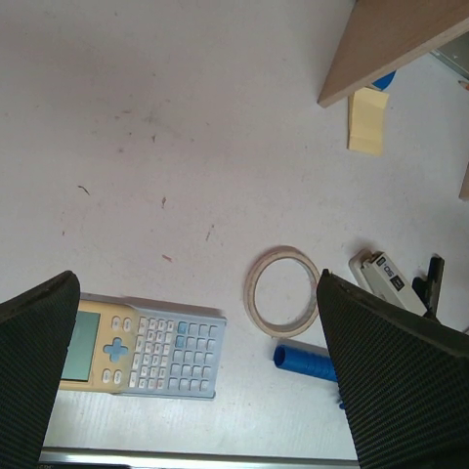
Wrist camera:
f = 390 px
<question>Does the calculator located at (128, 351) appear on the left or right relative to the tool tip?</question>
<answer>left</answer>
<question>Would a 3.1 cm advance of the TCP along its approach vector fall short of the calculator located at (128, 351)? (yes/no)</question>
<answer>yes</answer>
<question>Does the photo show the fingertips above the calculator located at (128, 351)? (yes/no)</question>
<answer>yes</answer>
